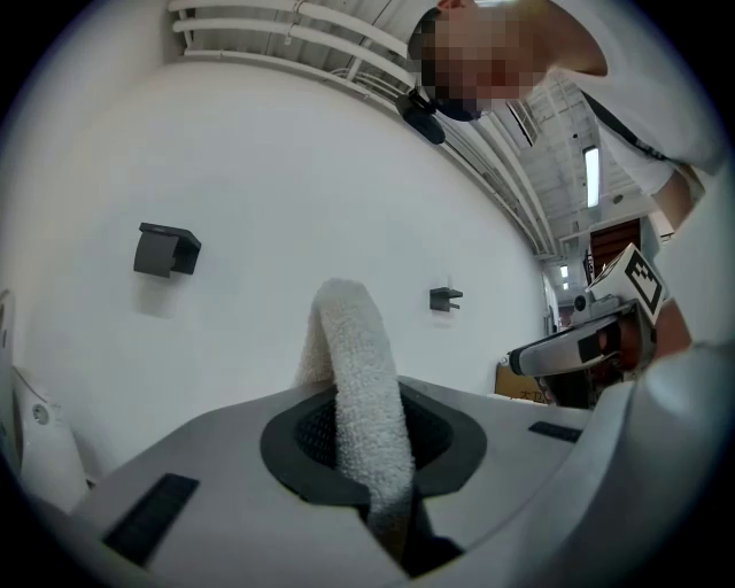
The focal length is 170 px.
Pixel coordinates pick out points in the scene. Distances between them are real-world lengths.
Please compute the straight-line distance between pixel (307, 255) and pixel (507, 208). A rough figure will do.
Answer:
2828 mm
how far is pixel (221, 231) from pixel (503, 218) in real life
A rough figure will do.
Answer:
3086 mm
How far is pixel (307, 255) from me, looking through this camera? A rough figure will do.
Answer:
616 mm
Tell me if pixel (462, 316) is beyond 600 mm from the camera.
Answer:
yep
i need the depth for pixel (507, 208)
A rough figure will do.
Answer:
1956 mm
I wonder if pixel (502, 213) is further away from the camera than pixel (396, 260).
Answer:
yep
